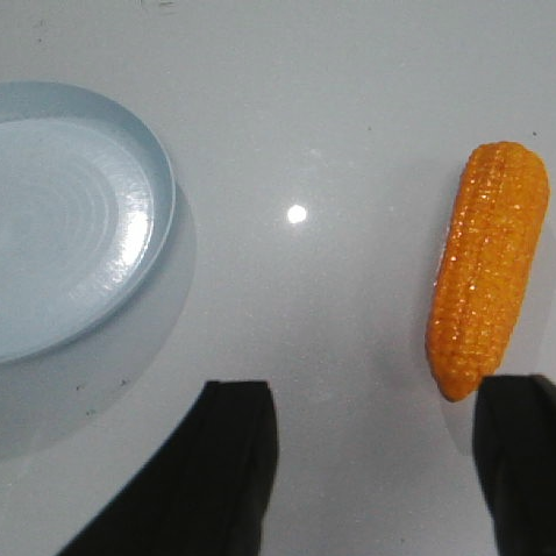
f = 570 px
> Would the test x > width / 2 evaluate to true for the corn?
yes
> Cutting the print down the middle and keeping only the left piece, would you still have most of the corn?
no
